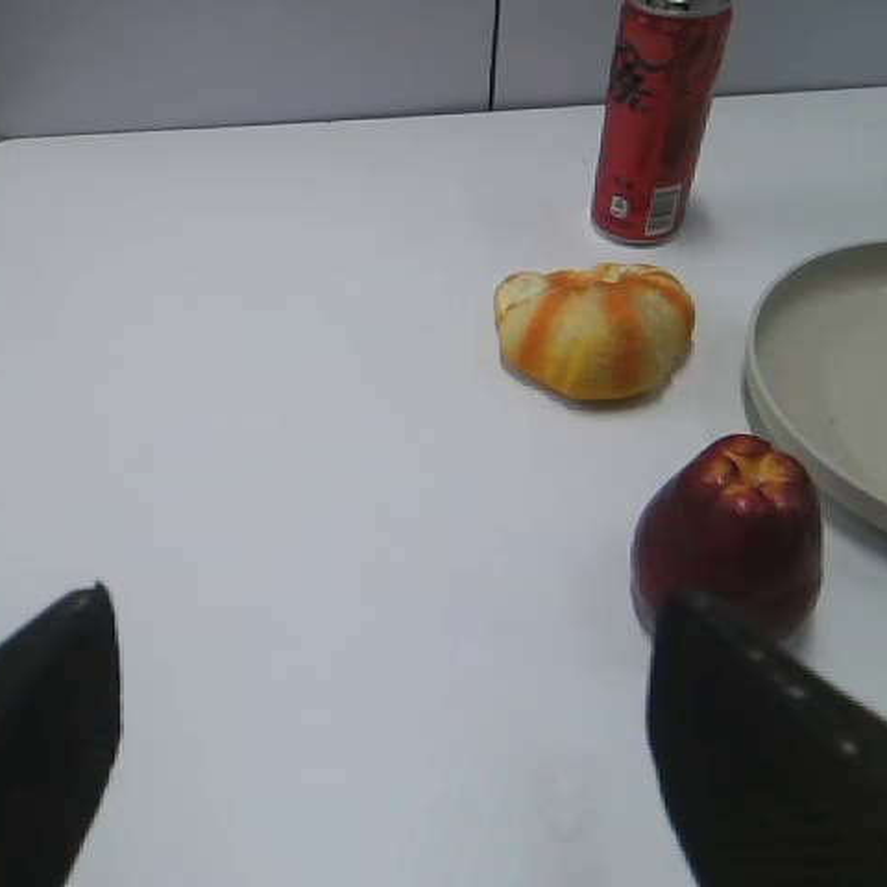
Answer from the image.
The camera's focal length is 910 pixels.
The horizontal offset in the image from the tool tip to the apple at pixel (732, 527) is 13.6 cm to the right.
